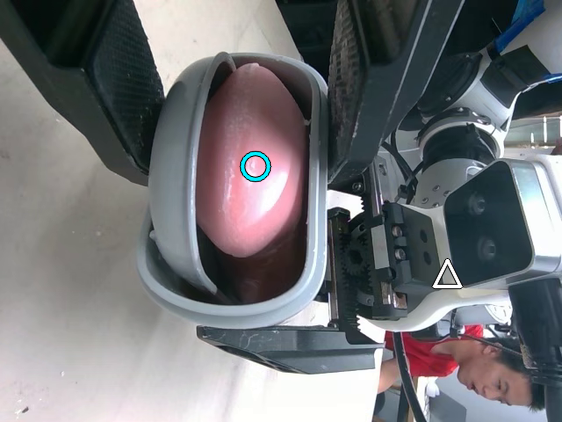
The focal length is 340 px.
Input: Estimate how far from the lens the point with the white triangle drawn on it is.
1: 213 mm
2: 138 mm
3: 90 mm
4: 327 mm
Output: 2: 138 mm
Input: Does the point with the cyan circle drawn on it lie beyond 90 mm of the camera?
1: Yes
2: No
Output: 2: No
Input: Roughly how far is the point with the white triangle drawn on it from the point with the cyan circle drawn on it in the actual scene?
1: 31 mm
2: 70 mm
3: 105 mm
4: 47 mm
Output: 3: 105 mm
